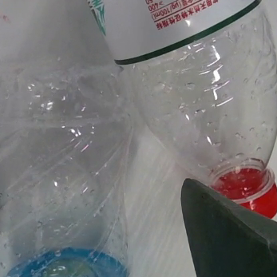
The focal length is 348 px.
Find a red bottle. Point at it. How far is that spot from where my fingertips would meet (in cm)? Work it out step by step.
Where the fingertips would meet: at (86, 184), depth ≈ 14.9 cm
Red bottle: at (185, 46), depth ≈ 12.0 cm
Forward = object depth - fingertip depth = 12.0 - 14.9 = -2.9 cm
Right of the fingertips ≈ 3.5 cm
Down from the fingertips ≈ -5.1 cm
Distance = √(forward² + right² + down²) = √((-2.9)² + 3.5² + (-5.1)²) = 6.8 cm
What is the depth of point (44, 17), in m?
0.162
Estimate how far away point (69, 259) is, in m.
0.166
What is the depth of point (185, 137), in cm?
15.1
